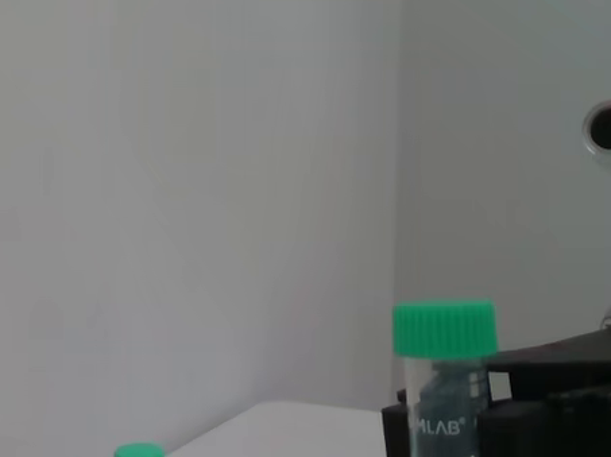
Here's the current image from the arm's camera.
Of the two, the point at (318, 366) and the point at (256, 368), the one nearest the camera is the point at (256, 368).
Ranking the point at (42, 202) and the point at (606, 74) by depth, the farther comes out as the point at (606, 74).
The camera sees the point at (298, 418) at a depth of 32 inches.
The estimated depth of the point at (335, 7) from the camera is 38 inches.
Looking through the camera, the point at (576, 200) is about 40 inches away.
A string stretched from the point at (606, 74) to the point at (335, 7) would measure 13 inches.
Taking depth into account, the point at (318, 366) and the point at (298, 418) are 6 inches apart.
